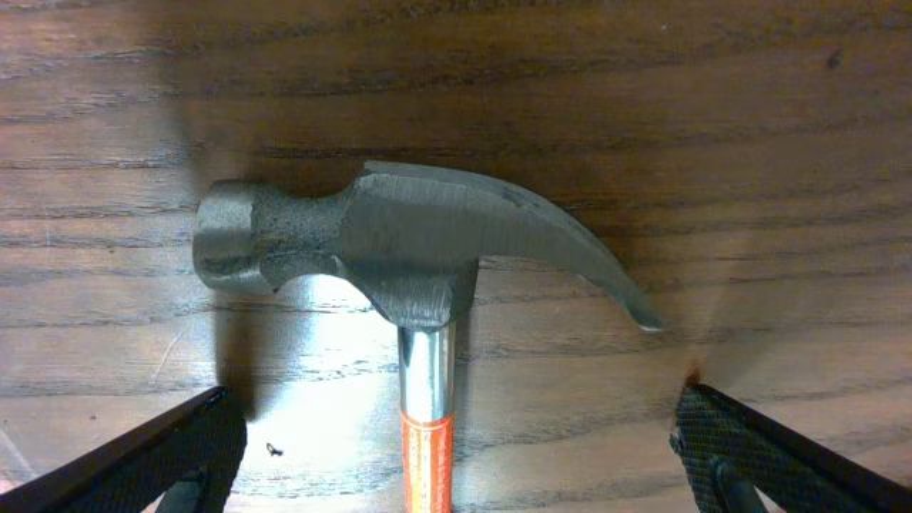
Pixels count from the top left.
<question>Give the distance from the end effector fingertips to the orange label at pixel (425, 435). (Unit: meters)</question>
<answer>0.013 meters.</answer>
